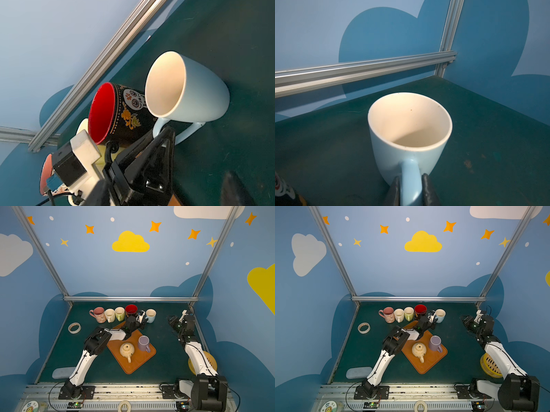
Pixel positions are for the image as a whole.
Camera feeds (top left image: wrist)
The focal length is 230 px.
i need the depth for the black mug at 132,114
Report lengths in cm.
~40.4 centimeters

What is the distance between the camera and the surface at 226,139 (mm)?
~330 millimeters

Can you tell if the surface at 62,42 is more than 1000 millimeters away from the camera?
No

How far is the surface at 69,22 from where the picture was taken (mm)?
~515 millimeters

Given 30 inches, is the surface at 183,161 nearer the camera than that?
Yes

